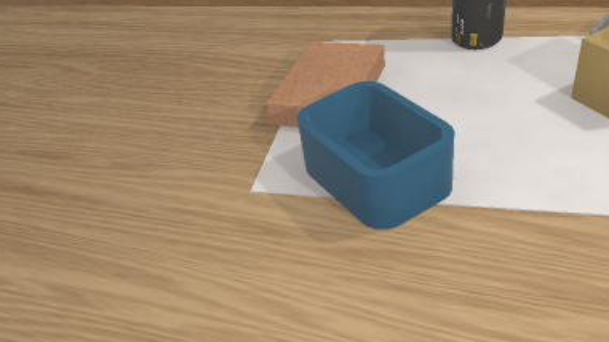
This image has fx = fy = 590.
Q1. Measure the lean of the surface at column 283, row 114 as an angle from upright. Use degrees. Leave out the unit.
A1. 0

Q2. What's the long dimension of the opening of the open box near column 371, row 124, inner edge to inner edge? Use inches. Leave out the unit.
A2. 4.1

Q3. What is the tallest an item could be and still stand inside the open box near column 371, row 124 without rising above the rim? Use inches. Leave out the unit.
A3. 1.8

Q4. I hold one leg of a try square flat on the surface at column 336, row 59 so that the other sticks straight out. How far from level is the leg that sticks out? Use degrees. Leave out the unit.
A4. 90

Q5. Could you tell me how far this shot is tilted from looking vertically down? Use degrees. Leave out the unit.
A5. 51

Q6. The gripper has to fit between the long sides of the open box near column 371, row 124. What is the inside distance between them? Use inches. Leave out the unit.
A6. 2.8

